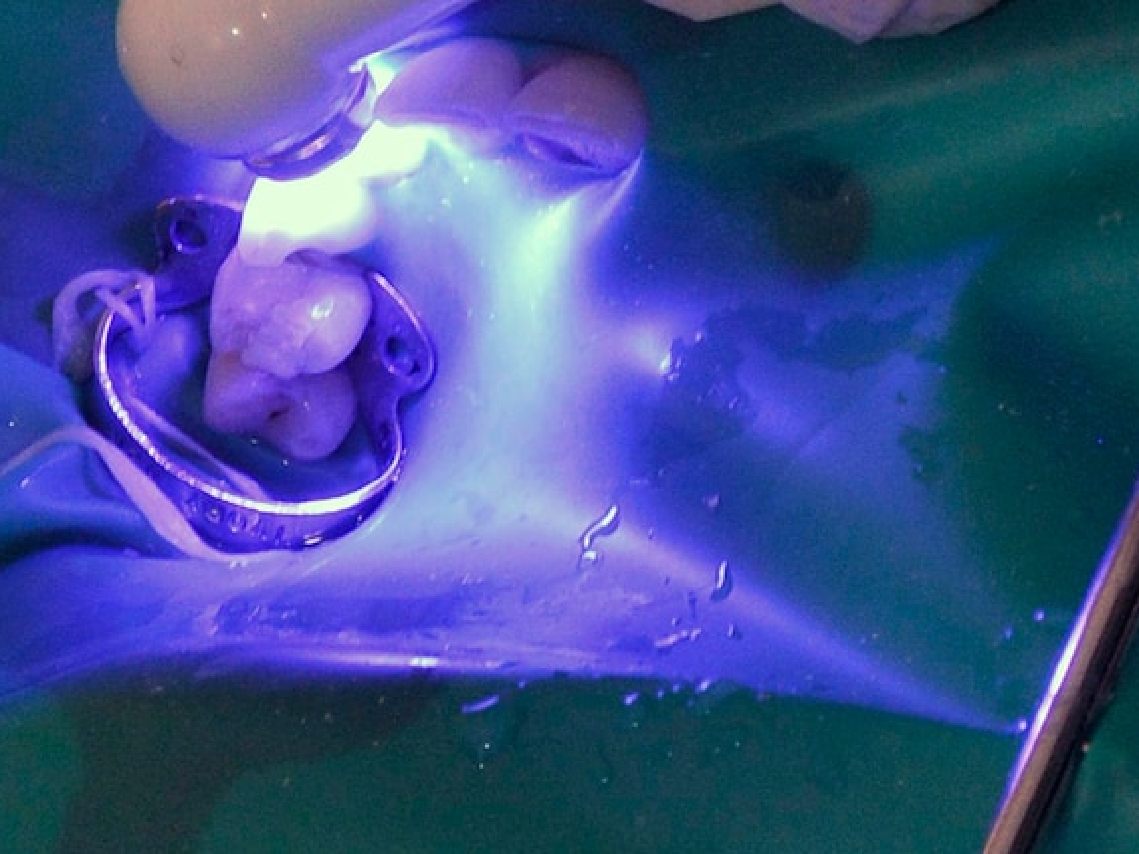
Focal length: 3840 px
Side to side, the width of the metal dental clamp is about 1.7 cm.
In camera coordinates, the metal dental clamp has a depth of 21.0 cm.
